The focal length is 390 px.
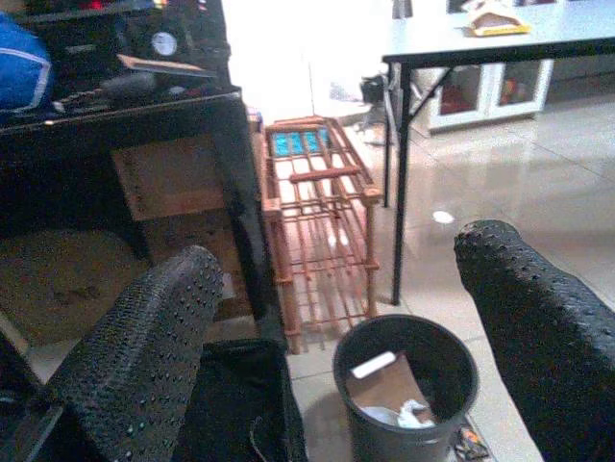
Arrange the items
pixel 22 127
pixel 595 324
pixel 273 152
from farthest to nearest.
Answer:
pixel 273 152, pixel 22 127, pixel 595 324

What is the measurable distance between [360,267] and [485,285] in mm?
1096

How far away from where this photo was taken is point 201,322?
3.51 inches

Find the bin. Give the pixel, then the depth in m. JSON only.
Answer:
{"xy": [405, 388], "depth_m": 0.737}

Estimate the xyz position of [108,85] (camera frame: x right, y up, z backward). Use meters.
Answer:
(-0.314, 0.226, -0.609)

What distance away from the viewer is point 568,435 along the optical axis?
63 mm

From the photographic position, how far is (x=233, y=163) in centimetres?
69.3

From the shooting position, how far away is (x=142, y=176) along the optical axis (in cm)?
76.5

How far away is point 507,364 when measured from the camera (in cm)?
7.8

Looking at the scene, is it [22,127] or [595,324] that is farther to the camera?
[22,127]

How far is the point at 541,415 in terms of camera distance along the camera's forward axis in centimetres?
6.8

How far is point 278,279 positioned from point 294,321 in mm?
139

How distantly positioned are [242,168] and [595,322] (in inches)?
26.67

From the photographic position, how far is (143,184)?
0.775 meters

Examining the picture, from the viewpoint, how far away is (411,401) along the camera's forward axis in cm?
71.9

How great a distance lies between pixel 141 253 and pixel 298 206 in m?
0.375

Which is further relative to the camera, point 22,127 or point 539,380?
point 22,127

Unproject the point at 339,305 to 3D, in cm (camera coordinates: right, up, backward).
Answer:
(8.5, -21.1, -108.0)
